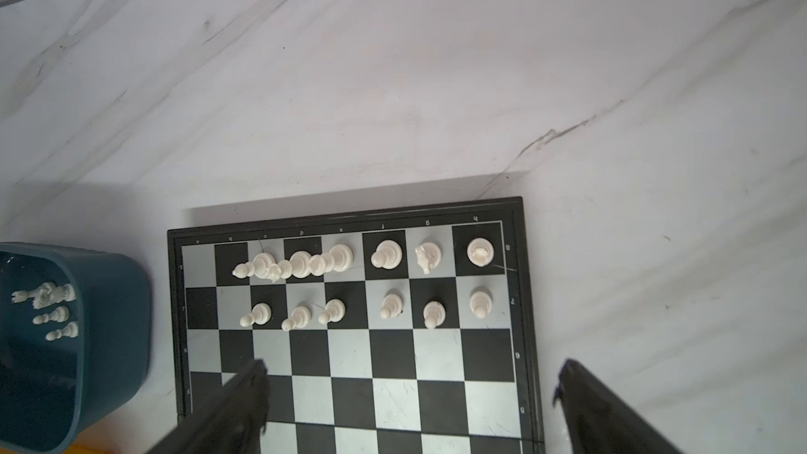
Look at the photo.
Input: In your own frame, how far and which ways do you need to move to touch the black-and-silver chequered chessboard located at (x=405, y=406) in centimetres? A rough figure will do.
Output: left 0, down 15 and forward 8
Input: how far sideways is the white pawn located at (x=258, y=316) from the tool tip
Measure in centimetres. A rough figure will do.
Output: left 12
Input: How far should I advance the hand so its fingertips are level with the white pawn located at (x=258, y=316) in centimetres? A rough figure will do. Leave out the unit.
Output: 13
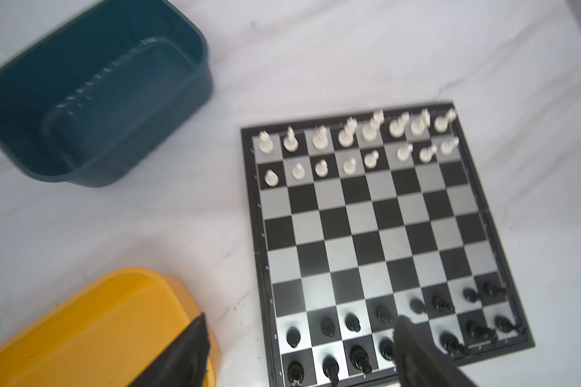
Input: In your own frame, how far and which ways do you need to move to touch the yellow tray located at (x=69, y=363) in centimetres? A rough figure will do.
Output: left 26, down 18 and forward 9
Input: how far sideways is the board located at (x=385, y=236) from the tool tip
Measure in centimetres. A rough figure will do.
Output: right 11
Input: How far should I advance the hand so its fingertips are level with the board in centimetres? A rough figure will do. Leave out the unit.
Output: 18
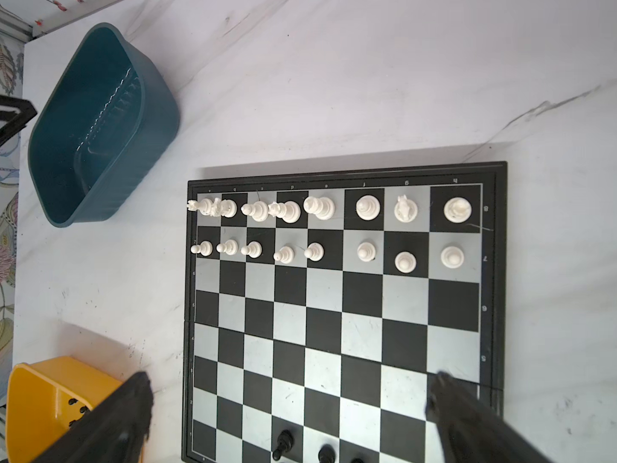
Input: In your own frame, how far and which ways do you need to move to touch the black pawn located at (x=326, y=453) in centimetres? A rough figure will do.
Output: right 4, down 21 and forward 9
Input: how far sideways is the black-and-silver chequered chessboard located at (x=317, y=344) from the tool tip
Measure in centimetres. A rough figure will do.
Output: right 3
Input: How far should I advance the hand so its fingertips are level with the black-and-silver chequered chessboard in centimetres? A rough figure will do. Leave out the unit.
Output: 14
